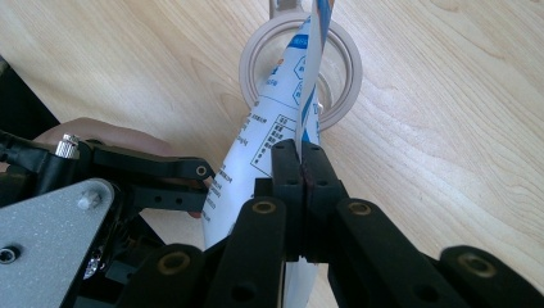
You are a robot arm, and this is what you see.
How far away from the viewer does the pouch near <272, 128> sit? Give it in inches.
4.9
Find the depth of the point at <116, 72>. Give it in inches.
10.8
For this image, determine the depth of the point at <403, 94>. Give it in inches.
10.5
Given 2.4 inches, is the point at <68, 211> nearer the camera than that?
Nope
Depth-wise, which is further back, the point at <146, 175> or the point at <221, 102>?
point at <221, 102>
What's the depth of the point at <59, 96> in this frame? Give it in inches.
10.8
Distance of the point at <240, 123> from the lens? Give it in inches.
10.7
